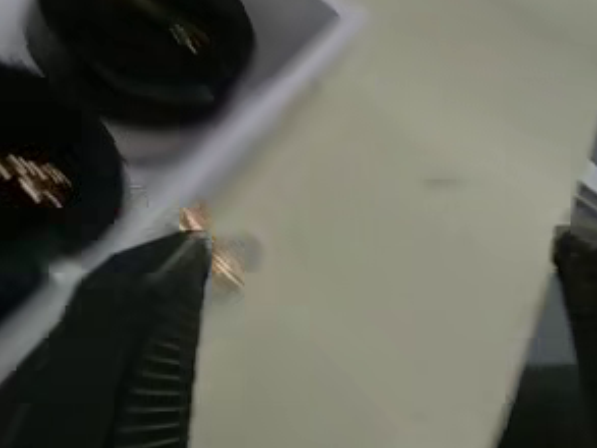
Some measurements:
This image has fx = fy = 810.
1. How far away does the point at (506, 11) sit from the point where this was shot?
33.7 centimeters.
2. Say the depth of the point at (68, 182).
14.5 centimeters.
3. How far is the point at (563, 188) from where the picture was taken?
27.6 centimeters.
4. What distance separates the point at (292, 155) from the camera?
23.4 centimeters.
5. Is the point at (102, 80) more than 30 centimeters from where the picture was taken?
No.
